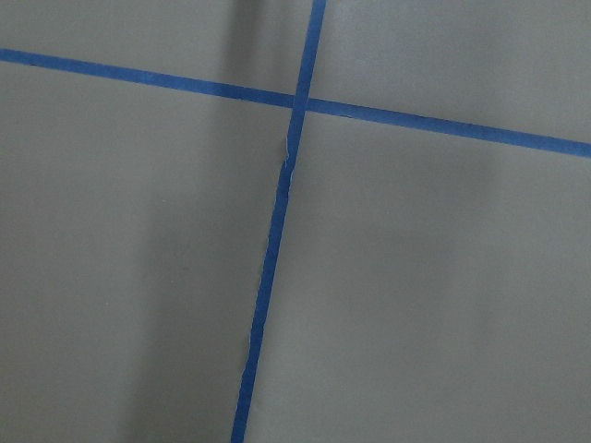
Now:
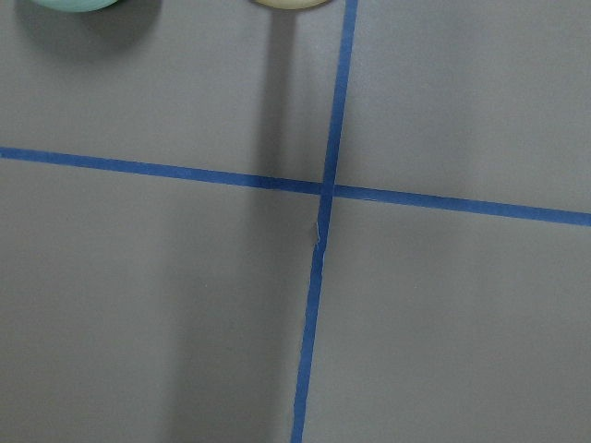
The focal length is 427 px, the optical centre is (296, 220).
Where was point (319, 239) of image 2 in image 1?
[287, 156]
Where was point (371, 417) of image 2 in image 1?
[332, 348]
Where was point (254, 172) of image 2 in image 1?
[221, 79]
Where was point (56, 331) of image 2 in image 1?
[1, 242]
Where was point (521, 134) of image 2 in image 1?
[514, 52]
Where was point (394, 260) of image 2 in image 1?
[367, 183]
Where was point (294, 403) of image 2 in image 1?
[251, 330]
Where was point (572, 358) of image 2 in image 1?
[550, 296]
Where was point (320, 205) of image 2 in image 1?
[291, 119]
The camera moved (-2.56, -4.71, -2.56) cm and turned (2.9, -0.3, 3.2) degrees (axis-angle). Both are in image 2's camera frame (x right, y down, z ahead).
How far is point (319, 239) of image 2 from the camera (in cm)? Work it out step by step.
Same point in image 1: (287, 156)
Lens distortion: small
Corrected for the turn = (287, 156) rotated by (-2.9, 0.3, -3.2) degrees = (286, 178)
Parallax in y = 178 - 239 = -61 px
Pixels from centre = 178 - 220 = -42 px
Depth = (focal length · move down - pixels from centre · move ahead) / parallax = (427 · (-4.71) - (-42) · (-2.56)) / (-61) = (-2011.17 - 107.52) / (-61) = -2118.69 / (-61) = 34.7 cm
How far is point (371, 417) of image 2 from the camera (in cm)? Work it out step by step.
Same point in image 1: (332, 348)
Lens distortion: small
Corrected for the turn = (332, 348) rotated by (-2.9, 0.3, -3.2) degrees = (343, 370)
Parallax in y = 370 - 417 = -47 px
Pixels from centre = 370 - 220 = 150 px
Depth = (focal length · move down - pixels from centre · move ahead) / parallax = (427 · (-4.71) - 150 · (-2.56)) / (-47) = (-2011.17 - (-384)) / (-47) = -1627.17 / (-47) = 34.6 cm
